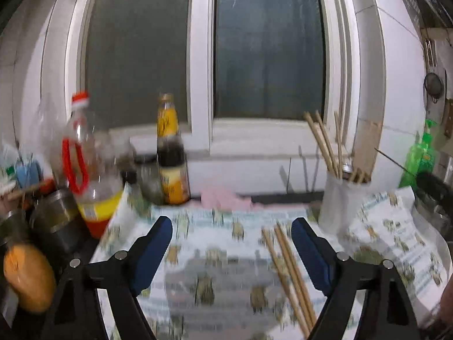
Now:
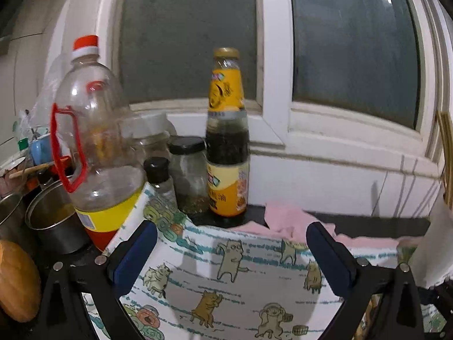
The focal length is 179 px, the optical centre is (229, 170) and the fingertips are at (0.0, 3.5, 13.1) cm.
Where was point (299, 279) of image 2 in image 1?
[228, 232]
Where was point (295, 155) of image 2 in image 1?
[217, 156]
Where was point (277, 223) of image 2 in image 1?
[209, 201]
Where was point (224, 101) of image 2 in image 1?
[166, 131]
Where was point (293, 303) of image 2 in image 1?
[225, 245]
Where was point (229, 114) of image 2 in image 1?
[169, 138]
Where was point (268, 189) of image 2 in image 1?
[202, 181]
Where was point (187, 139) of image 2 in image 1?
[145, 156]
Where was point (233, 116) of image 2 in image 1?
[172, 139]
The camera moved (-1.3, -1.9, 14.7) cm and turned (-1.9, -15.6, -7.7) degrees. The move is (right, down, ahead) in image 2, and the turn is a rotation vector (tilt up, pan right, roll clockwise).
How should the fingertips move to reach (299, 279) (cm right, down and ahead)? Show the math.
In image 1: (228, 232)
Lens distortion: too large to triangulate
Depth ≈ 17.1 cm
Right of the camera ≈ 8.2 cm
Down from the camera ≈ 12.8 cm
From the fingertips = (right, down, depth) - fingertips = (8.2, 12.8, 17.1) - (0.0, 3.5, 13.1) = (8.2, 9.3, 4.0) cm
Would closing now pinch that exact spot? no
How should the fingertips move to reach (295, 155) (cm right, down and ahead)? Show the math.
In image 1: (217, 156)
Lens distortion: too large to triangulate
Depth ≈ 27.9 cm
Right of the camera ≈ 10.8 cm
Down from the camera ≈ -2.4 cm
From the fingertips = (right, down, depth) - fingertips = (10.8, -2.4, 27.9) - (0.0, 3.5, 13.1) = (10.8, -5.9, 14.8) cm
Would closing now pinch that exact spot? no
